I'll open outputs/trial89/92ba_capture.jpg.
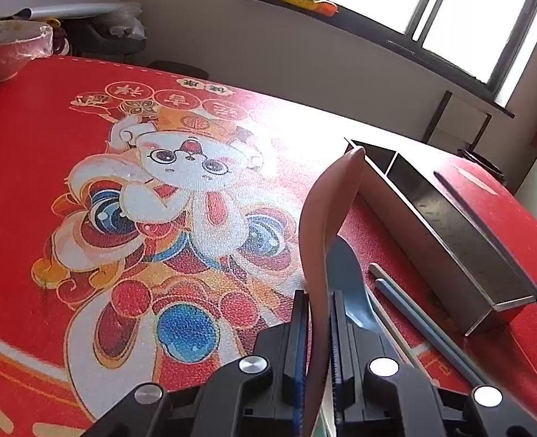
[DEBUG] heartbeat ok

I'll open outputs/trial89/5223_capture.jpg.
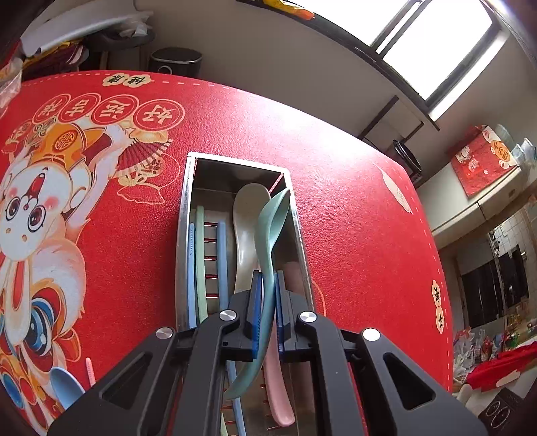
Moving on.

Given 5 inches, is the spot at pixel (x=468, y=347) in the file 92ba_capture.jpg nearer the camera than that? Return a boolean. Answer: False
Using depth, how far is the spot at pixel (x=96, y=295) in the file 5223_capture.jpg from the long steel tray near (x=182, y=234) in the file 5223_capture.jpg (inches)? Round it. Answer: 4 inches.
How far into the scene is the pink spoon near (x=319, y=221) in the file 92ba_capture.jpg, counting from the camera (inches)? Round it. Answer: 5 inches.
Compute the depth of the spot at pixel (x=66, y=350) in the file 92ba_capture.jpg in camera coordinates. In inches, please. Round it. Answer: 6 inches.
